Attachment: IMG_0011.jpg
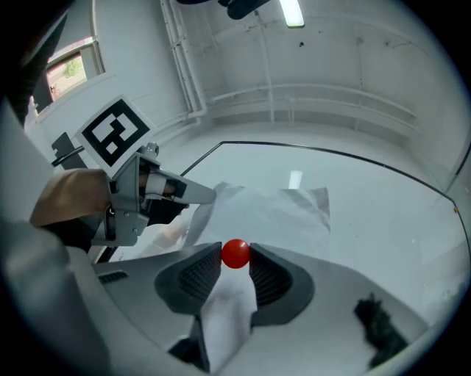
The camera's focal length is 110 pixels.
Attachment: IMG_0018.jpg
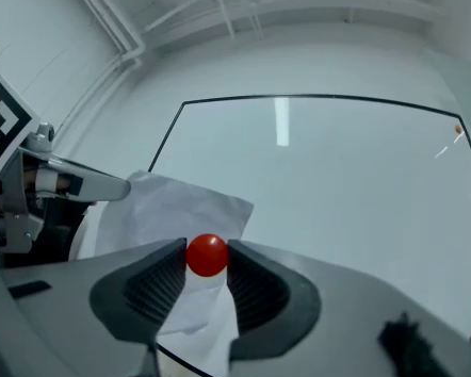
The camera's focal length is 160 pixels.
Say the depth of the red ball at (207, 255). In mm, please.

about 104 millimeters

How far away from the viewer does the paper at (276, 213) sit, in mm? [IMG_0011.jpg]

about 184 millimeters

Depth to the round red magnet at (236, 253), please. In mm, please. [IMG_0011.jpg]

about 94 millimeters

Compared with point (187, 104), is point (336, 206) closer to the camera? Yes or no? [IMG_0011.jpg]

yes

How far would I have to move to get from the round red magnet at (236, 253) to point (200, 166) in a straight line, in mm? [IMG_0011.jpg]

about 323 millimeters

